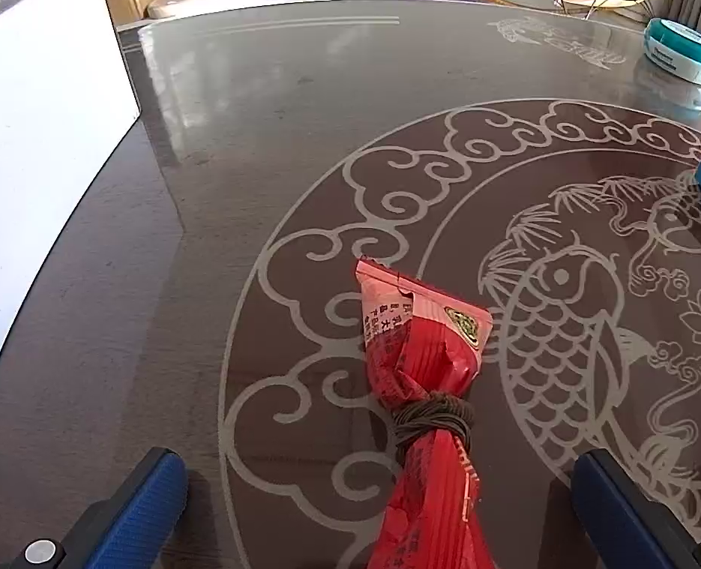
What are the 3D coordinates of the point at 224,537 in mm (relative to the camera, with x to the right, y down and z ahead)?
(-33, 64, 102)

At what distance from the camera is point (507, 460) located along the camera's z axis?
0.365 feet

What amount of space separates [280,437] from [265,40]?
0.978 feet

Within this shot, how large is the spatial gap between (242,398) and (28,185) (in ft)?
0.432

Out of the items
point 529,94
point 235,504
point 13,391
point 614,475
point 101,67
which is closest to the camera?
point 614,475

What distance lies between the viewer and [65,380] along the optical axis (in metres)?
0.134

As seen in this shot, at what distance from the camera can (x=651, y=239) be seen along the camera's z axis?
6.35 inches

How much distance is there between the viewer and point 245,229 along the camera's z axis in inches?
6.80

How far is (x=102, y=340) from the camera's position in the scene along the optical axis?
0.471ft

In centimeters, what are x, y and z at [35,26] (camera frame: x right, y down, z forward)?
(-13.5, -11.3, 14.0)

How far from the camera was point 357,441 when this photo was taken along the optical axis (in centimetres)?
11.8

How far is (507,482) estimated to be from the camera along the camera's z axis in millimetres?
107

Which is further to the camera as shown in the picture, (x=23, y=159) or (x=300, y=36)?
(x=300, y=36)

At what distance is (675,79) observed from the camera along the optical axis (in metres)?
0.275

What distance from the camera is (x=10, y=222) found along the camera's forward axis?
147 millimetres

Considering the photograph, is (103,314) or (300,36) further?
(300,36)

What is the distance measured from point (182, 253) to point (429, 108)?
0.471 ft

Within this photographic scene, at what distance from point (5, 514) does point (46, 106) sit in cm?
16.2

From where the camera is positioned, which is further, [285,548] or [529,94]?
[529,94]

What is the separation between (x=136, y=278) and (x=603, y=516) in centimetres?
16.7

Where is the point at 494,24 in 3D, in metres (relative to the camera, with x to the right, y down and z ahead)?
(0.114, -0.216, 0.323)

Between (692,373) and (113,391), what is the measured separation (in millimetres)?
191

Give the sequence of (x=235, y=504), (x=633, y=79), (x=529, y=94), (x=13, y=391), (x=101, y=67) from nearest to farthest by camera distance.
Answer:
(x=235, y=504) → (x=13, y=391) → (x=101, y=67) → (x=529, y=94) → (x=633, y=79)
